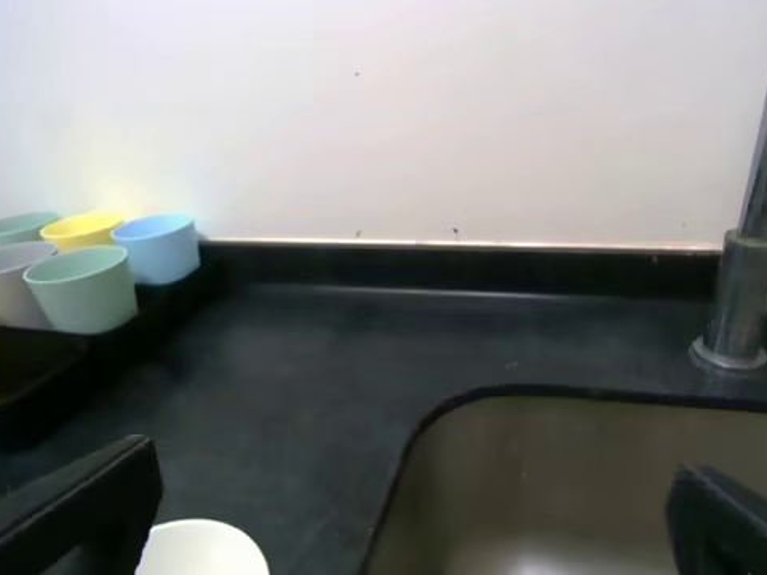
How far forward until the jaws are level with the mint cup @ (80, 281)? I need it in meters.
0.284 m more.

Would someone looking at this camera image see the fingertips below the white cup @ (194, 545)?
No.

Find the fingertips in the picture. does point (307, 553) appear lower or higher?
In the picture, point (307, 553) appears lower than the fingertips.

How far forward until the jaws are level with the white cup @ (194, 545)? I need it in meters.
0.099 m more.

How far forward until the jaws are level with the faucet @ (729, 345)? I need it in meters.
0.244 m more.

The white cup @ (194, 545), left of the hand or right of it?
I'm going with left.

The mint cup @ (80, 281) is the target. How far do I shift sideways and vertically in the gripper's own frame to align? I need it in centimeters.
Aligning the claw with the mint cup @ (80, 281) in the tool frame takes 26.2 cm to the left and 10.7 cm down.

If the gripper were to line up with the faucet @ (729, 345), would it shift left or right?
The faucet @ (729, 345)? right.

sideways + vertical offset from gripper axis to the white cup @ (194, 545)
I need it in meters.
The gripper should go 0.112 m to the left and 0.160 m down.

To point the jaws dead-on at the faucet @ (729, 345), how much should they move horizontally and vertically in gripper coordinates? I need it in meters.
The in-plane displacement from the gripper axis to the faucet @ (729, 345) amounts to 0.221 m to the right and 0.133 m down.

